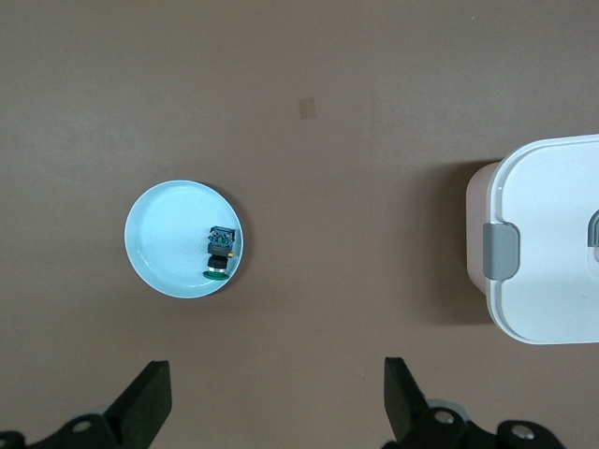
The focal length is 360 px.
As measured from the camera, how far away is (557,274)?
0.403m

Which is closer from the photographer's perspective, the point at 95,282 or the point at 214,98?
the point at 214,98

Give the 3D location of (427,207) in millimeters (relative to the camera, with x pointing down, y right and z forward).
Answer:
(-33, 190, 551)

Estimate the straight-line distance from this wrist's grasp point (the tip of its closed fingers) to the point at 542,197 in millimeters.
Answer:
366

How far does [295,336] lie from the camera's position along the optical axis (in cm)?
58.9

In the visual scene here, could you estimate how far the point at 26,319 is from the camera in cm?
60.3

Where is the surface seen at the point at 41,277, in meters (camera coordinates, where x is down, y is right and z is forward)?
(0.080, -0.430, 0.592)

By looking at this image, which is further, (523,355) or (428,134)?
(523,355)

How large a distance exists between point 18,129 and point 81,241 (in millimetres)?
196

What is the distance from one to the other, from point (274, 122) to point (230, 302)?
0.956 feet

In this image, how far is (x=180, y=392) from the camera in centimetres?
61.2

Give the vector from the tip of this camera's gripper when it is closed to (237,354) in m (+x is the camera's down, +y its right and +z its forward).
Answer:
(0.145, -0.097, 0.433)

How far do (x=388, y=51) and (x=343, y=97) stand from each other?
3.59 inches

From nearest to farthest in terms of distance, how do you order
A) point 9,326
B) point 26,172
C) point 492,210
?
point 492,210 → point 26,172 → point 9,326

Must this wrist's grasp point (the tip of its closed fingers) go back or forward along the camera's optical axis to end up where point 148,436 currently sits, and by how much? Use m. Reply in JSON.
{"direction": "back", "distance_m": 0.036}

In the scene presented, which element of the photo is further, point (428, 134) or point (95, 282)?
point (95, 282)

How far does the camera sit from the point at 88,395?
61.9 cm

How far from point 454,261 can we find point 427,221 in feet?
0.253

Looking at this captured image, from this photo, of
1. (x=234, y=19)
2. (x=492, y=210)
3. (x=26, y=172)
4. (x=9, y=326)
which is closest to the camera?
(x=492, y=210)

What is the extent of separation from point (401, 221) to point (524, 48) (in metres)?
0.299

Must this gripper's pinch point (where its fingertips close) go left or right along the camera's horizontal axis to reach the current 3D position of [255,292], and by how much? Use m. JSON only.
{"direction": "left", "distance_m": 0.064}

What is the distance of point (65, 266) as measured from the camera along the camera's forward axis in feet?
1.926

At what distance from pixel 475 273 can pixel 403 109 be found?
25.5 cm

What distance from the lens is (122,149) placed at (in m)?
0.556

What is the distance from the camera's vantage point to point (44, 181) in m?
0.568

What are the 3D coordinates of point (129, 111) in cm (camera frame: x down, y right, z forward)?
(-17.8, -26.3, 54.7)

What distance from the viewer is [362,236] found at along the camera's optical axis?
561mm
